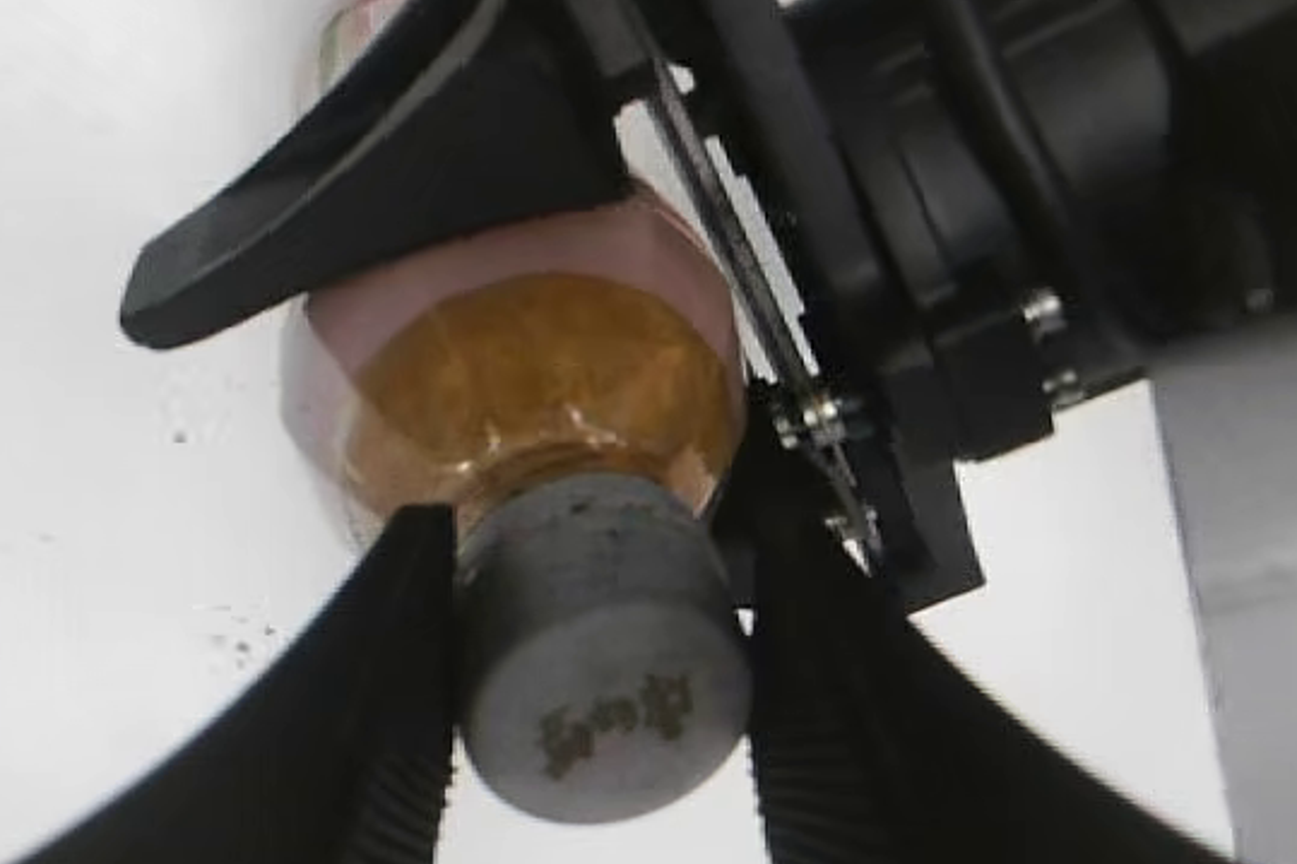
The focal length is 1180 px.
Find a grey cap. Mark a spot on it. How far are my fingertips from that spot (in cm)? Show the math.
Where the fingertips would meet: at (610, 606), depth ≈ 12.1 cm
Grey cap: at (602, 643), depth ≈ 10.4 cm
Ahead = object depth − fingertip depth = 10.4 − 12.1 = -1.7 cm
Right of the fingertips ≈ -0.1 cm
Down from the fingertips ≈ 0.0 cm
Straight-line distance = √(ahead² + right² + down²) = √((-1.7)² + (-0.1)² + 0.0²) = 1.7 cm
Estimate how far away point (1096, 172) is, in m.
0.126
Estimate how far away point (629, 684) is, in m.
0.106
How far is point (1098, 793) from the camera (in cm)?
7.3
